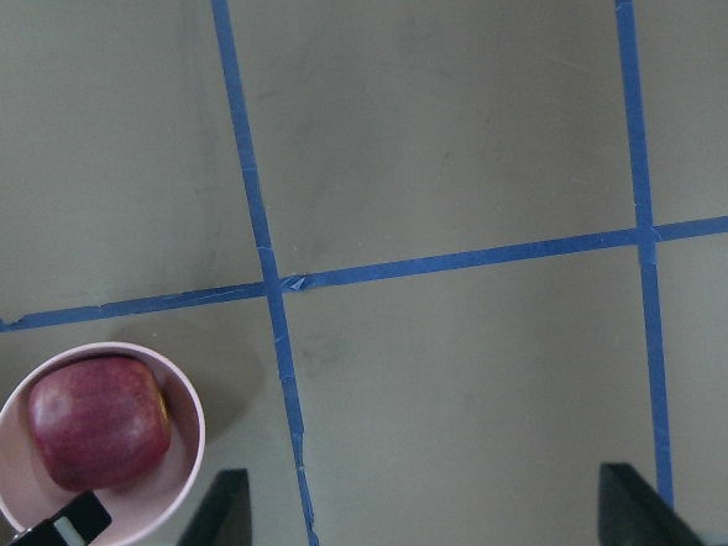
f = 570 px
1. What's the depth to point (x=362, y=156)? Roughly is fine.
about 35 centimetres
2. Which is further off, point (x=131, y=505) or point (x=622, y=533)?
point (x=131, y=505)
3. Estimate, in the real 3D scene, the distance from point (x=362, y=156) to point (x=315, y=231). Roughly is fine.
about 6 centimetres
4. Depth of point (x=315, y=231) from the viewer? Roughly is fine.
about 36 centimetres
5. Point (x=258, y=395) to point (x=431, y=507), how far? Roughly is fine.
about 14 centimetres
6. the depth at point (x=431, y=507)? Roughly is fine.
about 38 centimetres
7. Kindly provide the distance between point (x=622, y=533) and point (x=131, y=505). Roughly is fine.
about 32 centimetres
